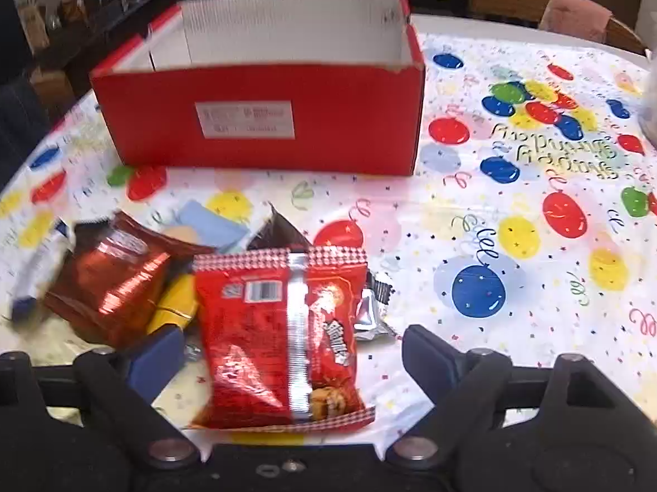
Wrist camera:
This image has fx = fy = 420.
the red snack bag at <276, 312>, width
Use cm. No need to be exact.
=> 8 cm
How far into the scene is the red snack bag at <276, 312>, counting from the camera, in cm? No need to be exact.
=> 22 cm
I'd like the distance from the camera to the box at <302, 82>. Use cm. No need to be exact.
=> 29 cm
